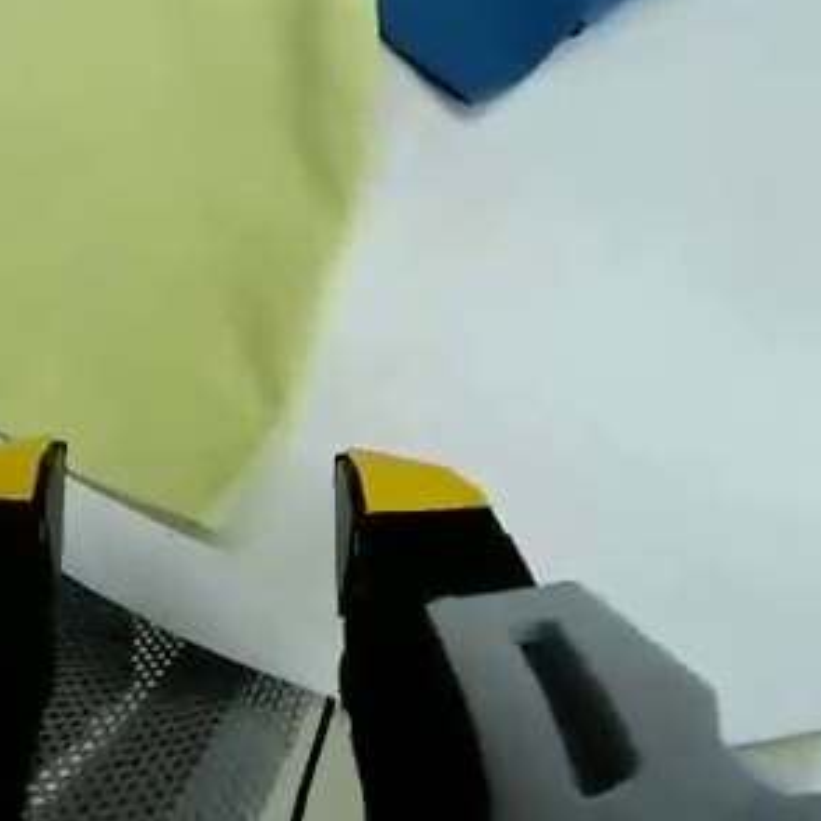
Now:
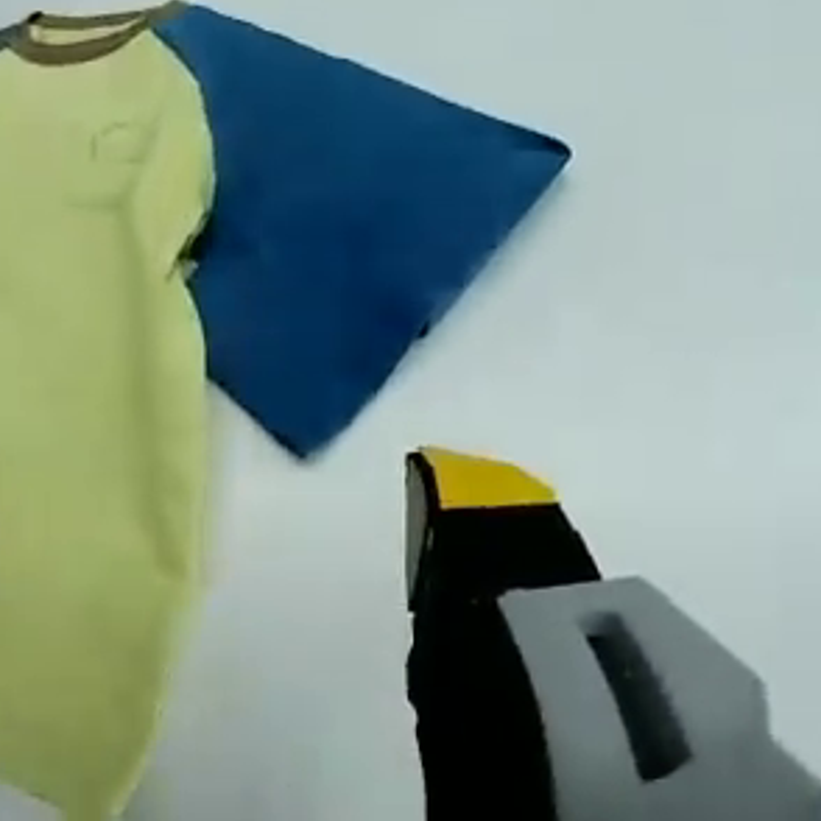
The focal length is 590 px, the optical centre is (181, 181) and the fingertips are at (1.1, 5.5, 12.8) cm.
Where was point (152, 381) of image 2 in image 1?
[315, 15]
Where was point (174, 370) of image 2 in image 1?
[342, 4]
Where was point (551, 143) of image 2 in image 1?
out of view
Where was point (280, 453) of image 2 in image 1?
[444, 100]
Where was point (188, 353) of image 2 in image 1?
out of view
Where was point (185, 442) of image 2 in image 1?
[354, 68]
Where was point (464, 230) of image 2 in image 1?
out of view
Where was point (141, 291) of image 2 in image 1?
out of view
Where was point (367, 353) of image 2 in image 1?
[524, 35]
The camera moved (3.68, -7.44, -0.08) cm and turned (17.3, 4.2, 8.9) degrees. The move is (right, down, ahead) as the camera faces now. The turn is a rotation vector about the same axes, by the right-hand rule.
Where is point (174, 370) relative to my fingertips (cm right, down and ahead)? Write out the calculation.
Same point in image 1: (342, 4)
Lens distortion: too large to triangulate
Depth by eye ≈ 20.5 cm
Right of the camera ≈ -0.3 cm
Down from the camera ≈ 6.8 cm
Offset = (right, down, depth) - fingertips = (-0.3, 6.8, 20.5) - (1.1, 5.5, 12.8) = (-1.4, 1.3, 7.7) cm
Would closing now pinch that exact spot? no
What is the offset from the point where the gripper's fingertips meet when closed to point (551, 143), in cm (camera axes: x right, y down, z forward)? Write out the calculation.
Same point in image 1: out of view, so can't triangulate
Depth by eye ≈ 23.5 cm
Right of the camera ≈ 17.1 cm
Down from the camera ≈ -1.8 cm
Offset = (right, down, depth) - fingertips = (17.1, -1.8, 23.5) - (1.1, 5.5, 12.8) = (16.0, -7.3, 10.7) cm
Would closing now pinch that exact spot? no
